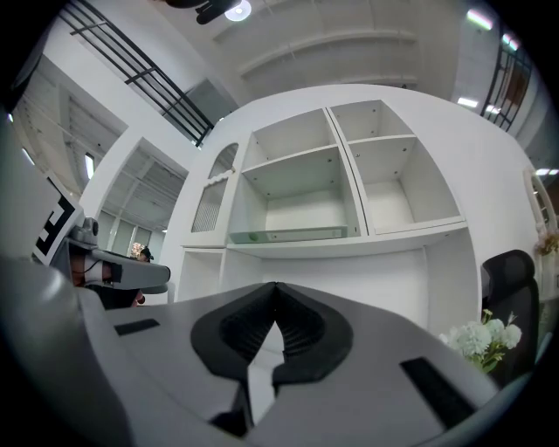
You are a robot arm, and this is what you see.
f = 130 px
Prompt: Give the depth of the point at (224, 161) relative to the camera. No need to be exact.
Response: That's 66 cm.

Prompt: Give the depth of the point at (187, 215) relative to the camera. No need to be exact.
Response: That's 116 cm.

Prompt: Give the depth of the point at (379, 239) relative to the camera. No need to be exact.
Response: That's 25 cm.

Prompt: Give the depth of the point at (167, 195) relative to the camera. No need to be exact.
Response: That's 218 cm.

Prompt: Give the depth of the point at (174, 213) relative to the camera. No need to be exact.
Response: That's 136 cm.

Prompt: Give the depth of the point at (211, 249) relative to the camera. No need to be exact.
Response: That's 45 cm.

